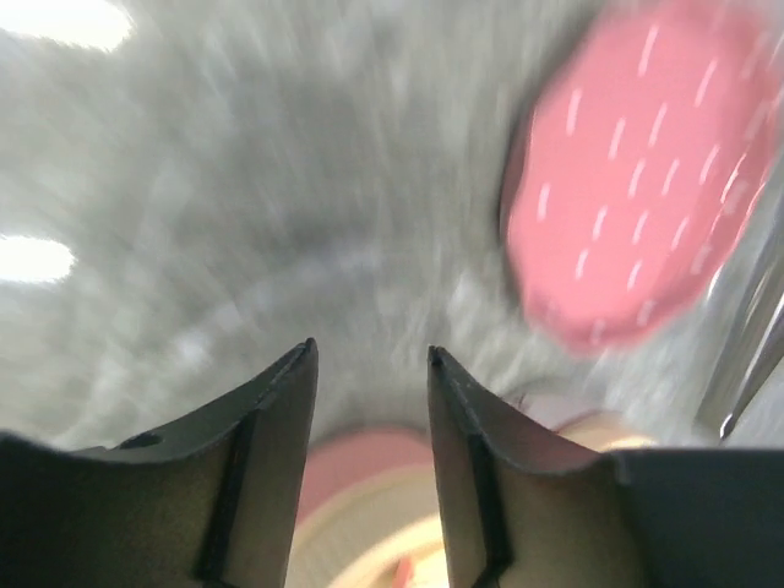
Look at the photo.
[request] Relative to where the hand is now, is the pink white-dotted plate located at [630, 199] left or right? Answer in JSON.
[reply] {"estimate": "right"}
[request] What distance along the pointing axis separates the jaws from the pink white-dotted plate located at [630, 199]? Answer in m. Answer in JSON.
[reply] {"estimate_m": 0.138}
